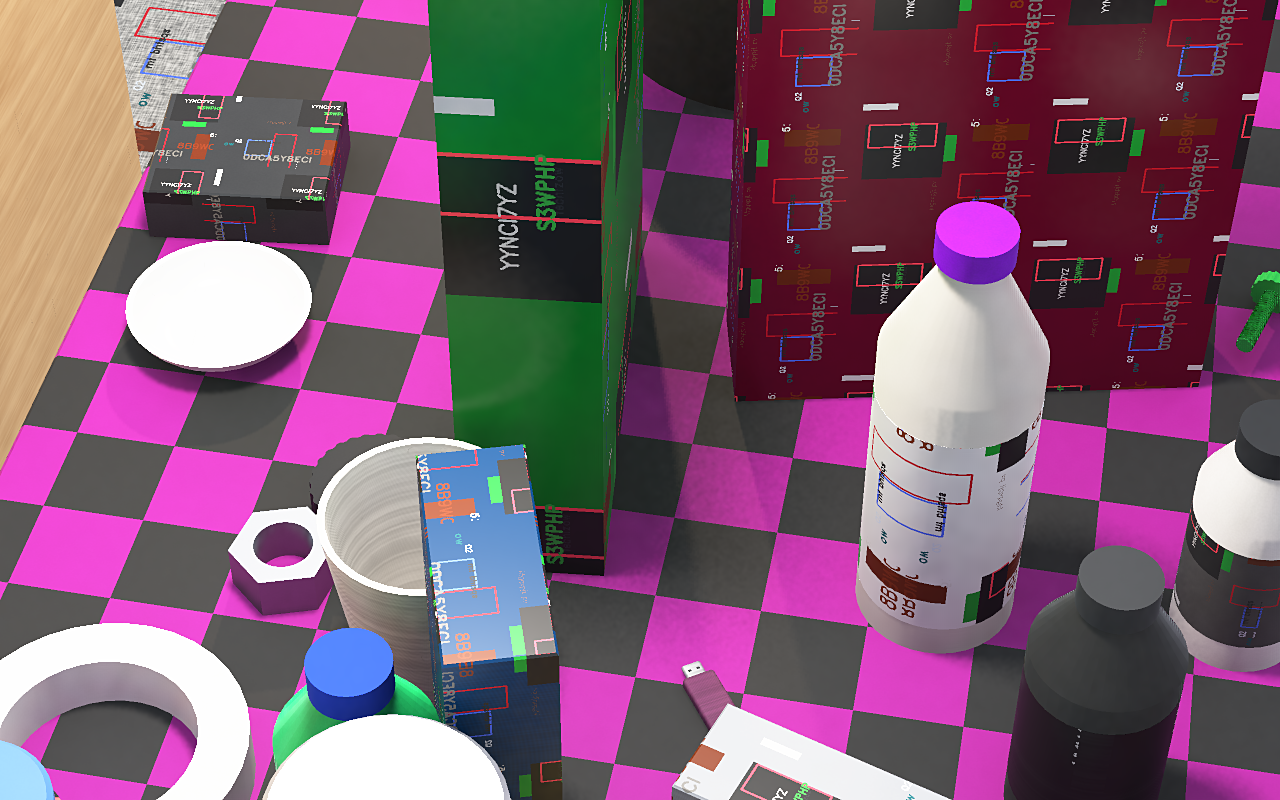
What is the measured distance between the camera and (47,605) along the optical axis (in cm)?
113.1

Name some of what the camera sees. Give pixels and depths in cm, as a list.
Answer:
- bolt [1262,309]: 123.7 cm
- bottle [952,442]: 102.9 cm

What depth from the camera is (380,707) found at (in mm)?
943

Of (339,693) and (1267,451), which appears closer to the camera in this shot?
(339,693)

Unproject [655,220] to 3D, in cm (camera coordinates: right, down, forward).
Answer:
(0.7, -8.3, 129.7)

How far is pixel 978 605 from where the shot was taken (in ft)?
3.605

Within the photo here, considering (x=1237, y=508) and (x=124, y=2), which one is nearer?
(x=1237, y=508)

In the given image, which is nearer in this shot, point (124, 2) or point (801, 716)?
point (801, 716)

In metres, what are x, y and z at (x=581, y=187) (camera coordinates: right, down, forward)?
(-0.021, -0.076, 0.994)

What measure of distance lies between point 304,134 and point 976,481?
1.335 ft

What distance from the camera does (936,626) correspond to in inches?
43.45

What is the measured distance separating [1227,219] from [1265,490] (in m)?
0.149

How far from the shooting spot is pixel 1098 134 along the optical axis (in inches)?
43.89

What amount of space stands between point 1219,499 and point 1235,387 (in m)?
0.172

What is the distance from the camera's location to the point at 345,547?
107.7 centimetres

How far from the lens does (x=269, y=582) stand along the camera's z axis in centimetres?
111.4

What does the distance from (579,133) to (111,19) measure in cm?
102.3

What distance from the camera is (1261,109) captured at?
1356 millimetres
